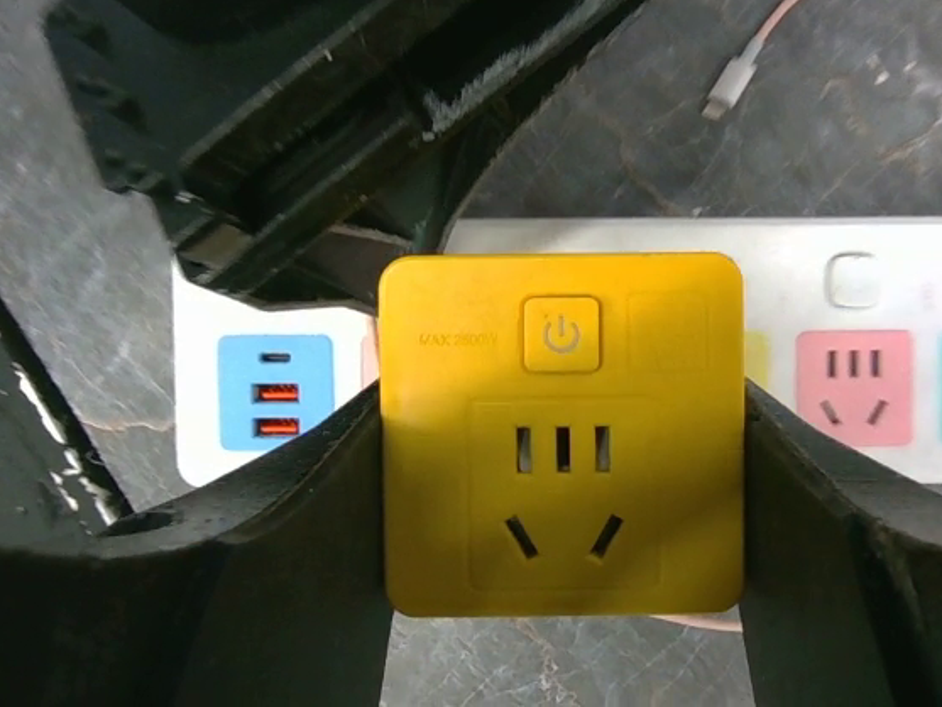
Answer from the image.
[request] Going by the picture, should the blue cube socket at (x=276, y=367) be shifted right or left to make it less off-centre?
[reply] right
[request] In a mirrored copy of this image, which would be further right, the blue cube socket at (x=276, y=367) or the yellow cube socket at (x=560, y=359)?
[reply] the blue cube socket
